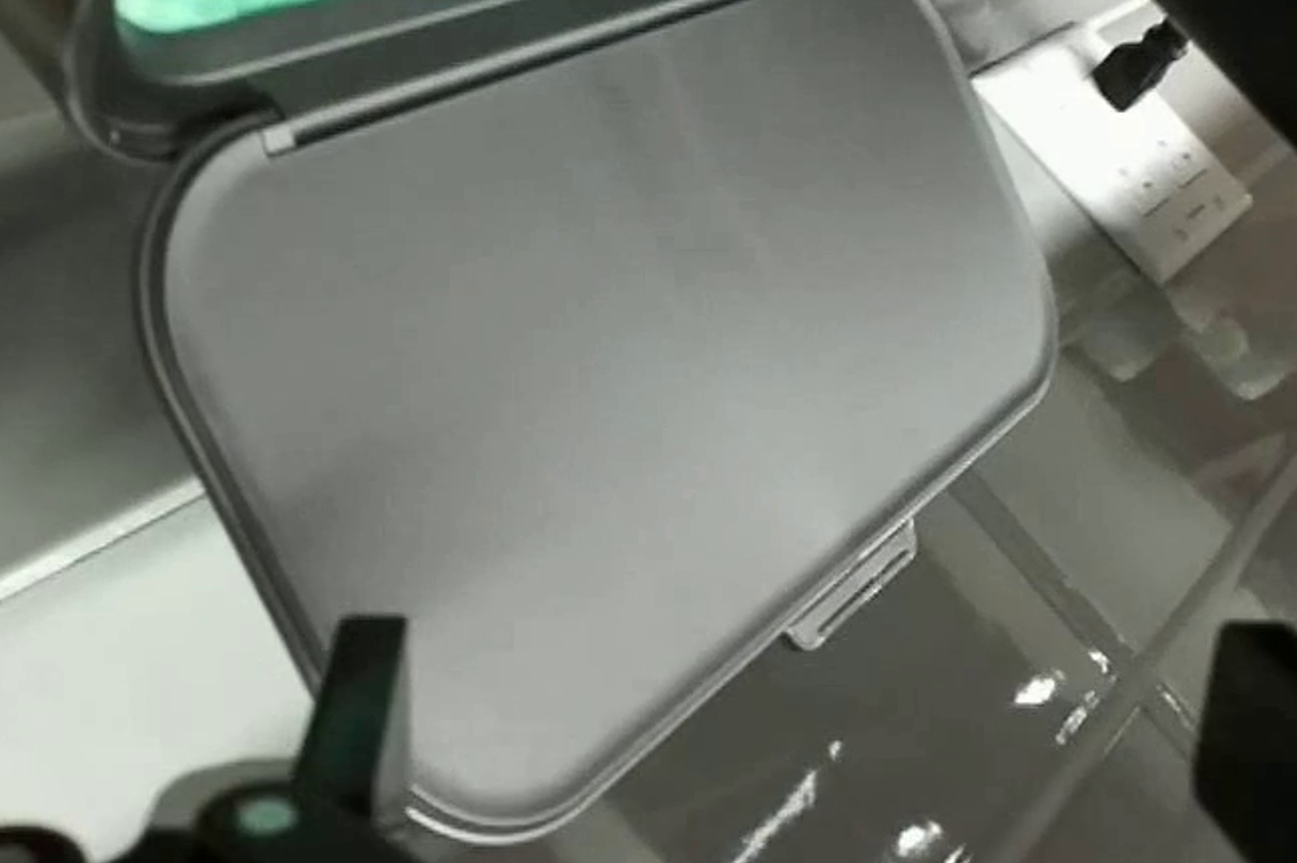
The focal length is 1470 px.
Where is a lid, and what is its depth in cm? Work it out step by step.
Pixel: (599, 318)
Edges: (496, 73), (746, 660)
Size in pixels = sqrt((746 - 496)**2 + (660 - 73)**2) = 638 px
Real size ~ 10.8 cm
Distance from the camera = focal length * real size / size in pixels = 1470 * 10.8 / 638 = 24.9 cm
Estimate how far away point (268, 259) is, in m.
0.21
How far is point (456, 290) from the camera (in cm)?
23.0
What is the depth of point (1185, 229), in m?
0.65
